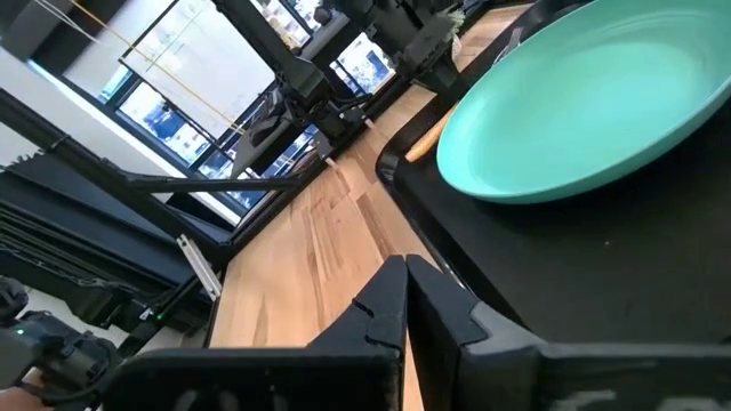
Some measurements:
The depth of pixel (x=74, y=125) is 117.1 inches.
Along the camera's viewing axis, pixel (x=584, y=275) is 9.2 inches out.
Relative to the camera, pixel (x=176, y=276) sits at a depth of 108.4 inches.
The estimated distance from pixel (x=584, y=275) to pixel (x=297, y=143) is 39.4 inches.
The real-world distance between pixel (x=74, y=125) and pixel (x=71, y=88) is approximately 14.3 inches.
Looking at pixel (x=71, y=88) and pixel (x=338, y=282), the one further back is pixel (x=71, y=88).
Relative to the camera, pixel (x=604, y=313) sits at a depth of 8.3 inches.
As far as I can tell, pixel (x=297, y=143) is 44.7 inches from the camera.
